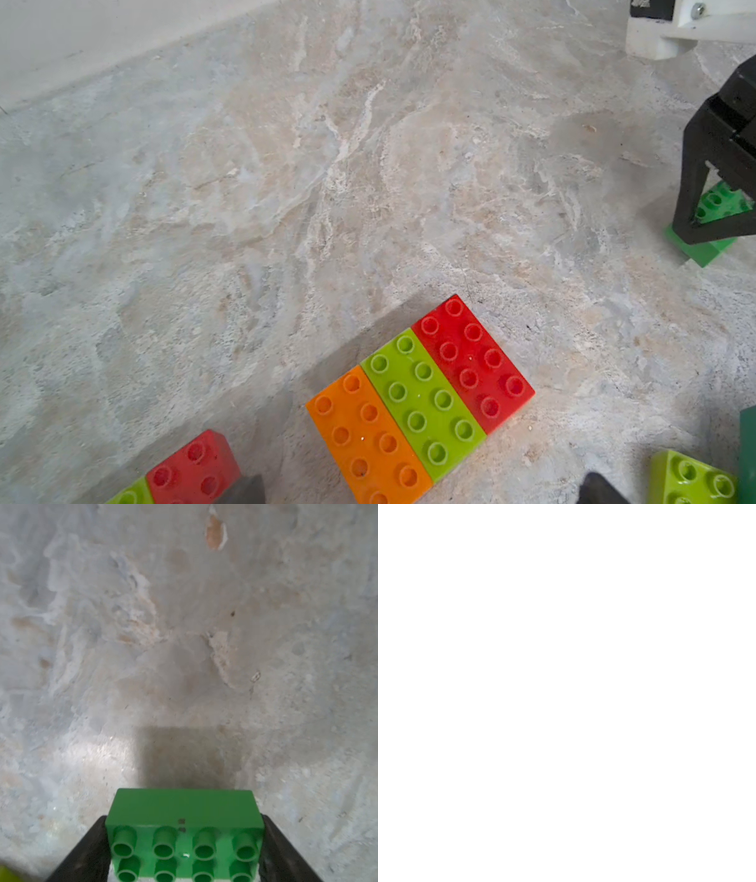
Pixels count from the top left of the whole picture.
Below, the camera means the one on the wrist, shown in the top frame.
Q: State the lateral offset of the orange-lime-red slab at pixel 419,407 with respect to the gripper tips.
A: It's 0.1 centimeters to the left.
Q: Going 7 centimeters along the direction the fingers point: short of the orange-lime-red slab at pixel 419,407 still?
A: Yes
